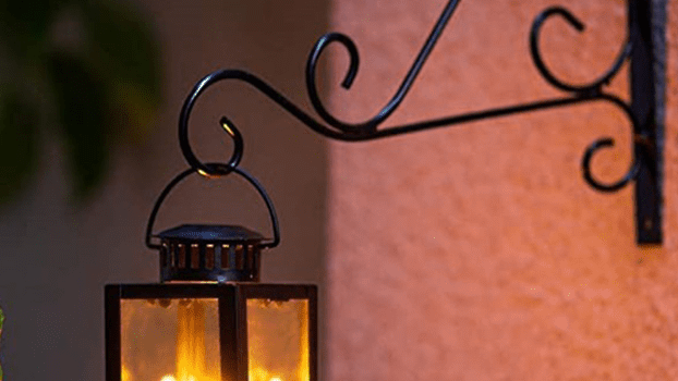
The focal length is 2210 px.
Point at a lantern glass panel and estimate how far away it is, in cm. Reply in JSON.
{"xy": [279, 379], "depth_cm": 83.3}
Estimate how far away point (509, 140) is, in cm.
107.5
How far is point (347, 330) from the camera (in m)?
1.04
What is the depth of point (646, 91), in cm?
108.0
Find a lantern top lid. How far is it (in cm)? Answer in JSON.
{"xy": [209, 253], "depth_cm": 81.5}
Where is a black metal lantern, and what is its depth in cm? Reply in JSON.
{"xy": [210, 367], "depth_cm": 82.3}
